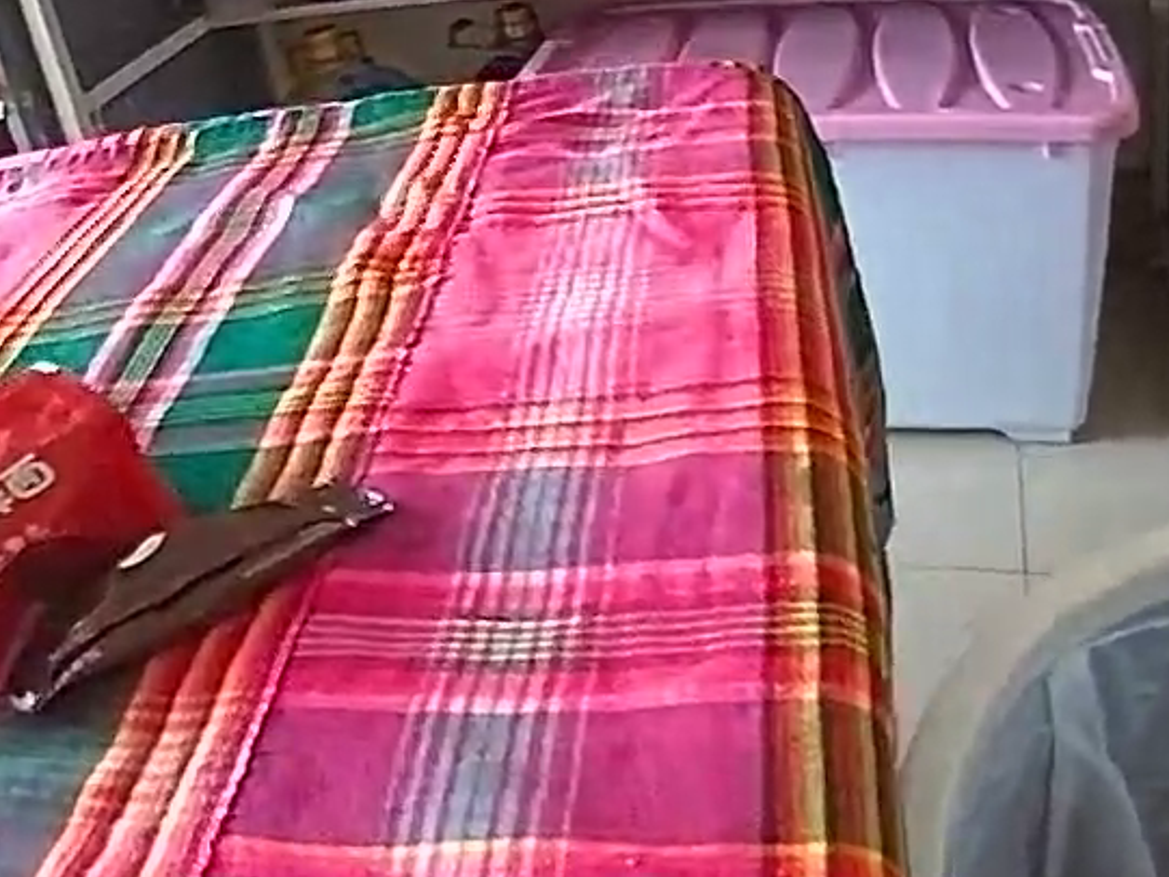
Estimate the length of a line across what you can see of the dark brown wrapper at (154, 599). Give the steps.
Actual span ≈ 9.0 cm
Edges: (10, 690), (344, 481)
Span in pixels = sqrt((344 - 10)^2 + (690 - 481)^2) = 394 px
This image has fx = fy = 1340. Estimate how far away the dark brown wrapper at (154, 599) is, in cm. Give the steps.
Depth = focal length * actual span / span in pixels = 1340 * 9.0 / 394 = 30.6 cm
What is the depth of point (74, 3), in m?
1.122
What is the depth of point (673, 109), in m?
0.475
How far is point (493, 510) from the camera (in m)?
0.294
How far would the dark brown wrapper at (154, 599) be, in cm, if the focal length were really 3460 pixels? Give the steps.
Depth = focal length * actual span / span in pixels = 3460 * 9.0 / 394 = 79.0 cm
